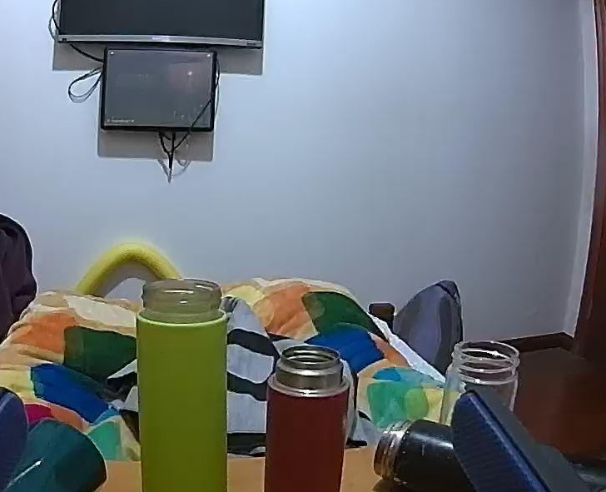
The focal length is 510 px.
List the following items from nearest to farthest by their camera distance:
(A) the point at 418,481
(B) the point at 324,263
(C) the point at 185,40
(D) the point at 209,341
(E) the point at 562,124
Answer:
(D) the point at 209,341 → (A) the point at 418,481 → (C) the point at 185,40 → (B) the point at 324,263 → (E) the point at 562,124

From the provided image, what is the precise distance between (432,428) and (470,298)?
6.629ft

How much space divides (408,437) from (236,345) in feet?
1.235

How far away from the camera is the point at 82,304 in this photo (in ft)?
3.249

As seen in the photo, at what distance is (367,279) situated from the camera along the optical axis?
2.114 metres

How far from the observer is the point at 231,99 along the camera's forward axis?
71.96 inches

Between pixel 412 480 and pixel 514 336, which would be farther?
pixel 514 336

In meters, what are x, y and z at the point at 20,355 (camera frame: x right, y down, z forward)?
(-0.475, 0.189, 0.759)

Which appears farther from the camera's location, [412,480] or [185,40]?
[185,40]

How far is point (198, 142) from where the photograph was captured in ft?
5.976

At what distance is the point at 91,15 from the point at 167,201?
748mm

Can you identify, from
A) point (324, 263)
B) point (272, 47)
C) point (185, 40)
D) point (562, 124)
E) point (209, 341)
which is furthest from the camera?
point (562, 124)

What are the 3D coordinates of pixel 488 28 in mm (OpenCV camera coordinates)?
(871, -982, 2091)

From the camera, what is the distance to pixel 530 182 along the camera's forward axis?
2287mm

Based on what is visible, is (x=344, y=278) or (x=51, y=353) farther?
(x=344, y=278)

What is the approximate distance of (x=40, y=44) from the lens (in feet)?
5.187

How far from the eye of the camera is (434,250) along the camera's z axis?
7.167 ft

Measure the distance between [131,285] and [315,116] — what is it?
94.8 centimetres

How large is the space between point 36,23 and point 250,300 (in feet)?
4.356

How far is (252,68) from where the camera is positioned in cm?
182.7

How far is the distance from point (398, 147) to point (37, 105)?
1.416m

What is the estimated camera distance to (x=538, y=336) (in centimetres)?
247.8

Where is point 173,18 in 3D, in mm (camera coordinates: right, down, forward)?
(-444, -813, 1654)
